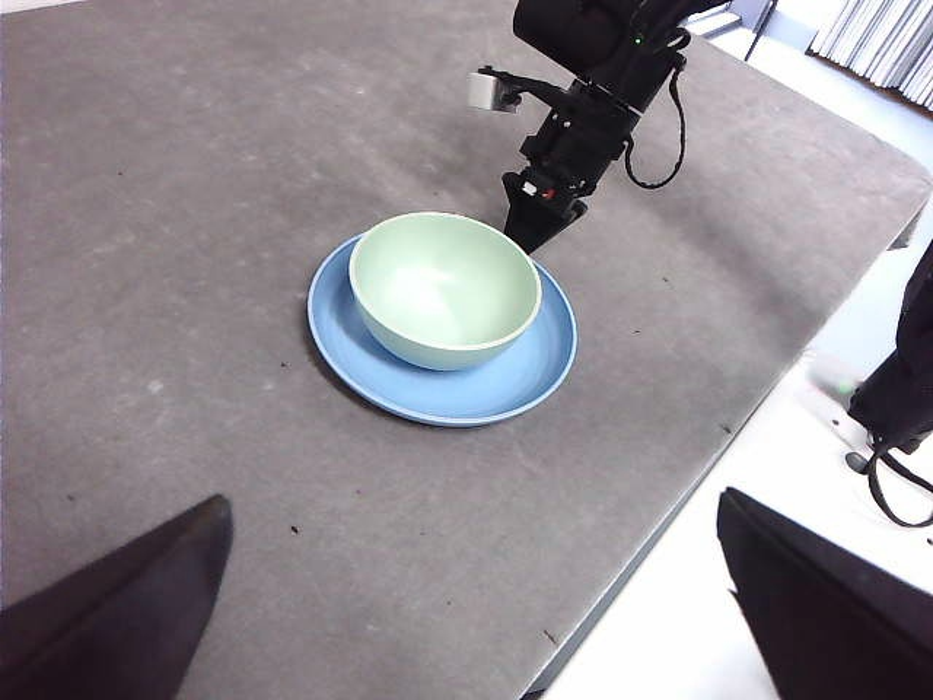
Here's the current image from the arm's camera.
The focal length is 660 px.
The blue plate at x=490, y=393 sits fourteen inches from the gripper's fingertips.
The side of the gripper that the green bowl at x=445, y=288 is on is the left.
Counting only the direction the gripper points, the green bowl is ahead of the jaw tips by sixteen inches.
